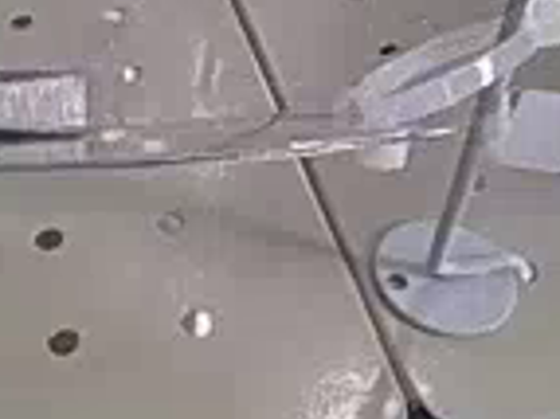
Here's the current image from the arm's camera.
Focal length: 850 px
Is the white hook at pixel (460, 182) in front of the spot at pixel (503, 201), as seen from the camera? Yes.
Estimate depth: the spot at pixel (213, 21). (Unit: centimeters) 26.3 cm.
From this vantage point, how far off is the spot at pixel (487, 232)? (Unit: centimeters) 21.9 cm.
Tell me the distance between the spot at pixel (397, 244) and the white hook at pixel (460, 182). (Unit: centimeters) 3.8 cm.
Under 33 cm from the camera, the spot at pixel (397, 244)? Yes.
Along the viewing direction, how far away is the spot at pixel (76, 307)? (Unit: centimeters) 18.8 cm.
